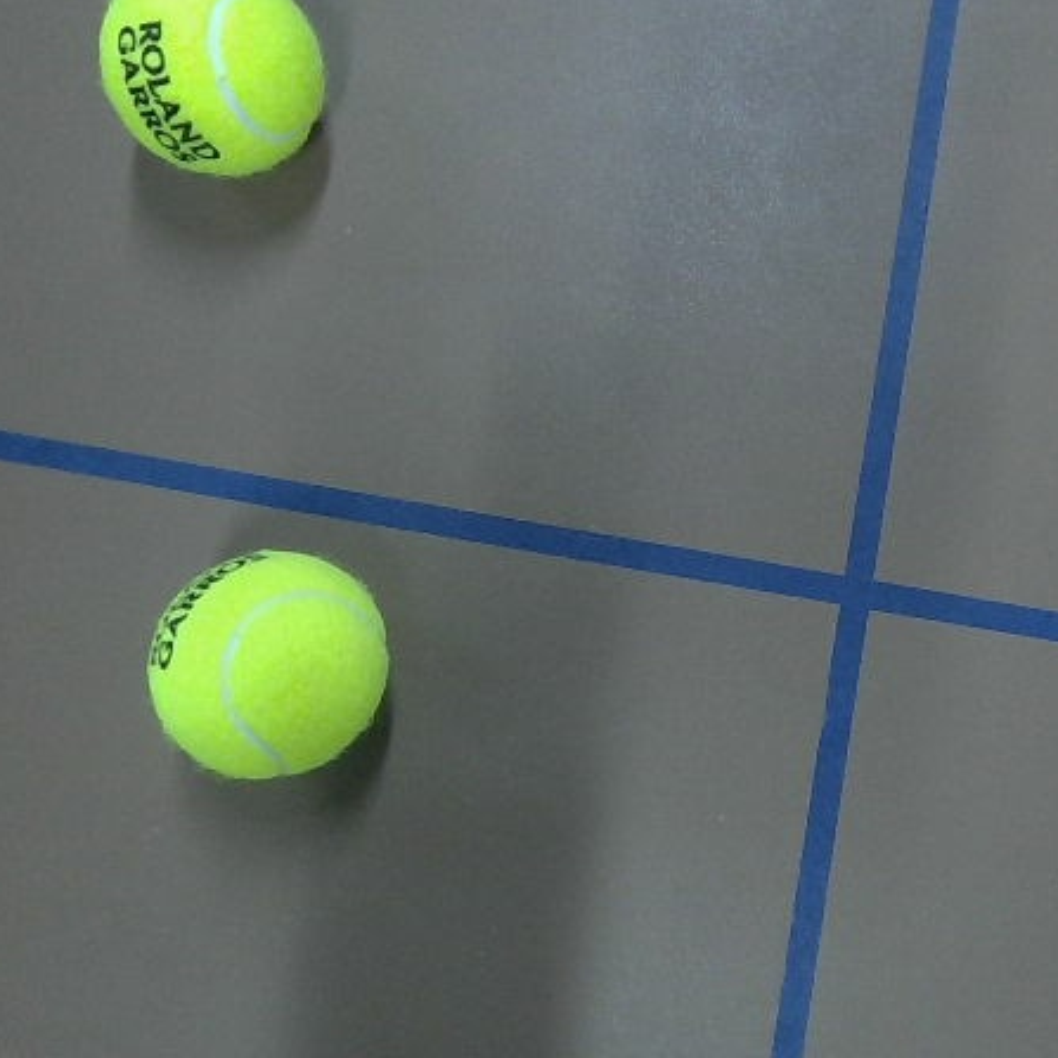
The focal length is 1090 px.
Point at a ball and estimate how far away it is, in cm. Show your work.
Position in the image: (268, 654)
Opposite edges: (147, 663), (386, 663)
Size in pixels = 386 − 147 = 239 px
True size ≈ 6.7 cm
Distance from the camera = focal length × true size / size in pixels = 1090 × 6.7 / 239 = 30.6 cm
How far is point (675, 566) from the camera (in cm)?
37.6
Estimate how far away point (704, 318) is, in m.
0.388
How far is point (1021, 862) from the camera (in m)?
0.365
